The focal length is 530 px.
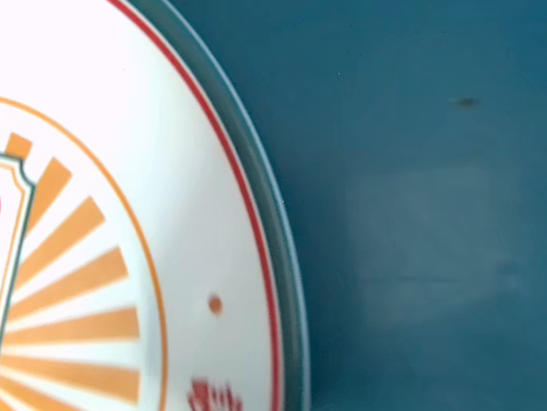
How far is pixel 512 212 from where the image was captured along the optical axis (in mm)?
113

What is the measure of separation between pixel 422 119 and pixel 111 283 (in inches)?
2.84

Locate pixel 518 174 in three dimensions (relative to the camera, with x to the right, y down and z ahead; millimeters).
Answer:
(49, -7, 112)

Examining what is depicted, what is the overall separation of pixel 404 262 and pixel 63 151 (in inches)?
2.97

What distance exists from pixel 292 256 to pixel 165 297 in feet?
0.09

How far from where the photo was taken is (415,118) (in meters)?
0.11

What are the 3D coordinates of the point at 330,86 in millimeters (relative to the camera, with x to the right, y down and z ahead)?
(12, -25, 116)

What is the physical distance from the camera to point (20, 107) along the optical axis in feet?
0.37

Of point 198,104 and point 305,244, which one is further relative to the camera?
point 305,244

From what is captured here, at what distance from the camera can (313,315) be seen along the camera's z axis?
0.386ft

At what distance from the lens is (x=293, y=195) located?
11.8 centimetres

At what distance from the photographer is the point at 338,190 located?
0.382 ft

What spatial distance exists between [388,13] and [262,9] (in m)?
0.03

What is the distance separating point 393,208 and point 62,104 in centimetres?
7.3

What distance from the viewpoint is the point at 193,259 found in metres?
0.10

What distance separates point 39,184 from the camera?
0.370 ft

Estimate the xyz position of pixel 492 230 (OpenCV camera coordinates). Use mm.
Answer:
(43, 4, 113)

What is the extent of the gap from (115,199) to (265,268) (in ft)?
0.12

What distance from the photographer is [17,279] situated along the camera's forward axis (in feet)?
0.37

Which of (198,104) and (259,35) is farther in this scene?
(259,35)
